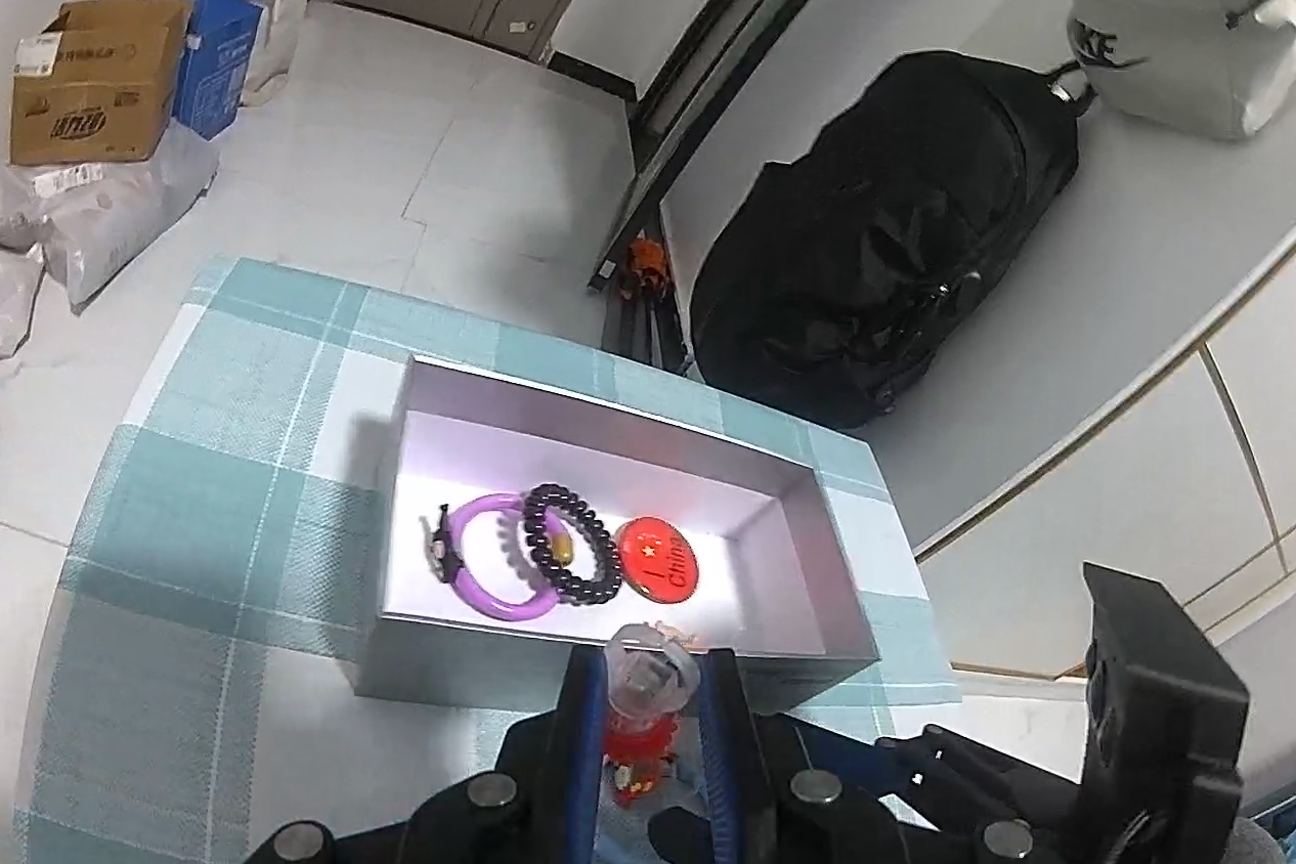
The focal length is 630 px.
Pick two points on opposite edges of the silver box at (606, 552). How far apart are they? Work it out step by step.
Actual size ≈ 18.6 cm
Endpoints: (386, 526), (853, 581)
Size in the image = √((853 − 386)² + (581 − 526)²) = 470 px
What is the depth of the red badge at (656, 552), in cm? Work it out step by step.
Actual size ≈ 4.1 cm
Endpoints: (647, 516), (669, 603)
Size in the image = √((669 − 647)² + (603 − 516)²) = 90 px
Distance from the camera = focal length × actual size / size in the image = 630 × 4.1 / 90 = 28.7 cm
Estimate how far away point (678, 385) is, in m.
0.374
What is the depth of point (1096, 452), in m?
0.448
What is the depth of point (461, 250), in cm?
103.2
